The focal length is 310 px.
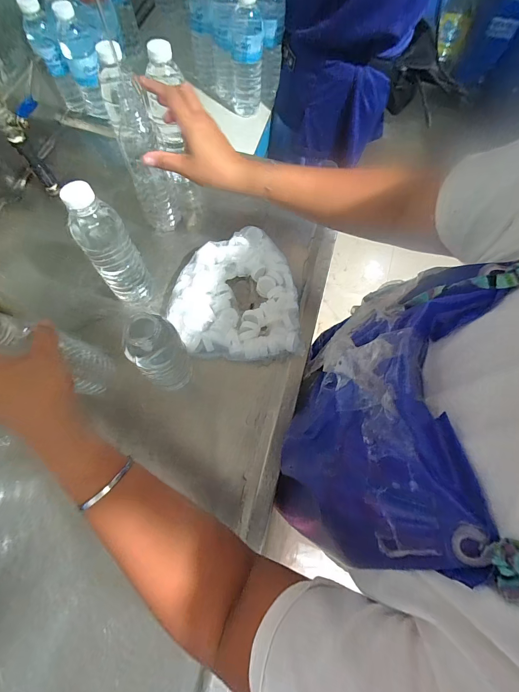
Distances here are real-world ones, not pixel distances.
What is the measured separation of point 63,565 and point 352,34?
0.939 meters

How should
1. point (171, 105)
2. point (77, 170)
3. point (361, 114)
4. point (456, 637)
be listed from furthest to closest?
1. point (361, 114)
2. point (77, 170)
3. point (171, 105)
4. point (456, 637)

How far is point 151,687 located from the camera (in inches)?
14.91

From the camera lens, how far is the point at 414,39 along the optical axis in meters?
0.577

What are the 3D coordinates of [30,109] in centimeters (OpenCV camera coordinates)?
(-33.4, -34.6, 43.1)

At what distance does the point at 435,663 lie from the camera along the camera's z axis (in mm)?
149

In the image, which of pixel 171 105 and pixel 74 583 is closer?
pixel 171 105

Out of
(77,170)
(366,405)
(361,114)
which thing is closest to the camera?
(366,405)

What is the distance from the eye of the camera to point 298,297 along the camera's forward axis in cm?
50.7

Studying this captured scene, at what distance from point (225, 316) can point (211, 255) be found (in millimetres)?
110

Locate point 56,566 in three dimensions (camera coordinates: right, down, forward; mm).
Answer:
(-265, 285, 419)

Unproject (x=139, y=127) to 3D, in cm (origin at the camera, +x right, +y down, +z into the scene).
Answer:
(-15.3, -27.8, 38.0)

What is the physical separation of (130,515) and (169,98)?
0.433 m

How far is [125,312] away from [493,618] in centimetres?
50.8

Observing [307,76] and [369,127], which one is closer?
[307,76]

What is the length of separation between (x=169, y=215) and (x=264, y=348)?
0.280 metres

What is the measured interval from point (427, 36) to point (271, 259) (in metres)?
0.551

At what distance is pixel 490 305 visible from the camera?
0.199 m

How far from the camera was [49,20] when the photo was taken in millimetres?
518

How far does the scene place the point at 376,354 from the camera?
0.225 m

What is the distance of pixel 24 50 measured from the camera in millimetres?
546

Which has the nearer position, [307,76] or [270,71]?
[307,76]

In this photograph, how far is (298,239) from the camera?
22.62 inches
